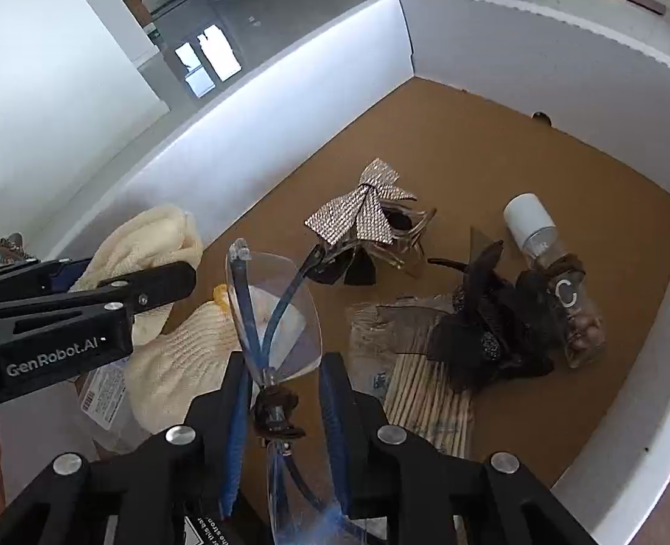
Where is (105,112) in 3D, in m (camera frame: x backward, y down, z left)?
(-1.463, -0.792, 1.097)

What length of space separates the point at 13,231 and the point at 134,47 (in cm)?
210.1

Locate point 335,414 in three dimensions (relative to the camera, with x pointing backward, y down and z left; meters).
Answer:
(-0.088, 0.035, -0.001)

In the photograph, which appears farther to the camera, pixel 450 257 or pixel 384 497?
pixel 450 257

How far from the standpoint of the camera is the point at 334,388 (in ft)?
0.319

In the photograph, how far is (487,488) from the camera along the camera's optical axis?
0.064m

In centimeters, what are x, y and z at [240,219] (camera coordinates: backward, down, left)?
(-27.7, -4.0, 7.2)

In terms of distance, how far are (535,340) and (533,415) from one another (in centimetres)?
4.1

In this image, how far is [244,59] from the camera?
6.055 feet

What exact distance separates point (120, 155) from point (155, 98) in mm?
353

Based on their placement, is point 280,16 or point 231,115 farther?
point 280,16

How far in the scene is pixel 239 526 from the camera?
15.4cm

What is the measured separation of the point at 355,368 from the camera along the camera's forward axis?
0.670 ft

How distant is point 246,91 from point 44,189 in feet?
5.943

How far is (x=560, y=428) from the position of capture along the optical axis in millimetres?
154

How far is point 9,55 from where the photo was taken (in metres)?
0.960

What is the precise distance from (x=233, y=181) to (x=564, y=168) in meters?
0.240

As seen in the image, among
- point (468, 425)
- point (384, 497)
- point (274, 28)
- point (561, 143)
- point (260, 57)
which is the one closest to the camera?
point (384, 497)

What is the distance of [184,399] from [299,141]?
0.672ft

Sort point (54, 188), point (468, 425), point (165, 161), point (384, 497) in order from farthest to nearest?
point (54, 188) > point (165, 161) > point (468, 425) > point (384, 497)

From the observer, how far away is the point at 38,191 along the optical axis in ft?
4.513

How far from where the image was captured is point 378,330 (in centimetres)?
21.1

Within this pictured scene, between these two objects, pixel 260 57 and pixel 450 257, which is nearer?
pixel 450 257
